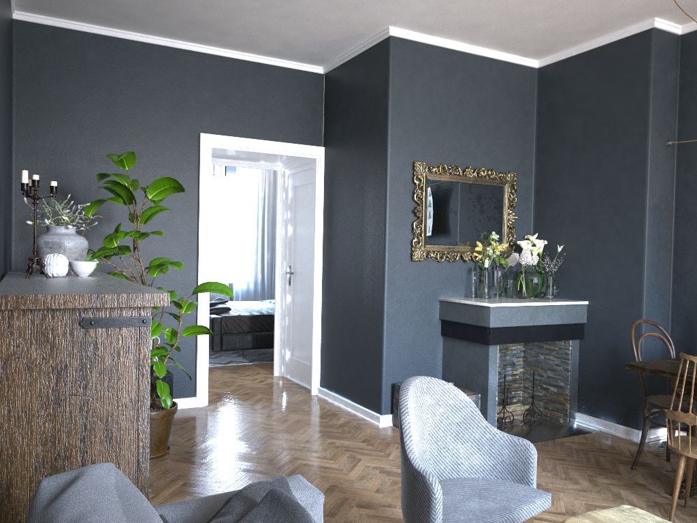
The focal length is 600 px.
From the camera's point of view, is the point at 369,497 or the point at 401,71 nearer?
the point at 369,497

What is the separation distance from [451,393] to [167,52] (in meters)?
3.81

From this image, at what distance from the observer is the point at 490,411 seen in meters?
4.38

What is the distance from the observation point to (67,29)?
4523 millimetres

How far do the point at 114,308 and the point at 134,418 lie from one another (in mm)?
327

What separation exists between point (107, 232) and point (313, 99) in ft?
7.08

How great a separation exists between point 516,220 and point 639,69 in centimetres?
147

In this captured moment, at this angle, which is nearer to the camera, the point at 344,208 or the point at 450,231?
the point at 450,231

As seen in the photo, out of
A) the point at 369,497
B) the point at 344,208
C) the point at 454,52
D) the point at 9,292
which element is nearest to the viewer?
the point at 9,292

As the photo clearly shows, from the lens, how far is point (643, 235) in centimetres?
432

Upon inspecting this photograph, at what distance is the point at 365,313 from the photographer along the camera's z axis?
15.8ft

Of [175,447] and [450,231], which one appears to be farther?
[450,231]

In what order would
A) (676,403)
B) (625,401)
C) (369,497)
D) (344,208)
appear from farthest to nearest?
1. (344,208)
2. (625,401)
3. (676,403)
4. (369,497)

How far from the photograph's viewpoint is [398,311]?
4642mm

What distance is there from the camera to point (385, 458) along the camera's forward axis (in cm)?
385

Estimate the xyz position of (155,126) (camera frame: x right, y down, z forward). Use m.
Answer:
(-1.55, -1.16, 4.85)

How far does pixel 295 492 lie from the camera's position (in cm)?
177

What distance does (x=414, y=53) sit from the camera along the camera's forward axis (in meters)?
4.63

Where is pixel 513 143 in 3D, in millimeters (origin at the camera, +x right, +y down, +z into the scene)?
(1405, -1087, 5136)

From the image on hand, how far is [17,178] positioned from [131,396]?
335 centimetres

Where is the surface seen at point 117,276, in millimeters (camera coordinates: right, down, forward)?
(-1451, 31, 3791)

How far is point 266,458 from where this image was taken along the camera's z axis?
12.5ft

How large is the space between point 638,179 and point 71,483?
423cm
